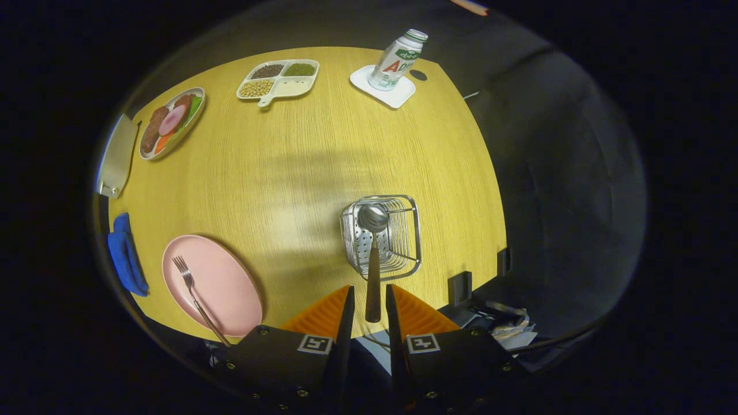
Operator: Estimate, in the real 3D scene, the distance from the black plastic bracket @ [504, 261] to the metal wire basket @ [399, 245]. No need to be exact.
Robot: 36 centimeters
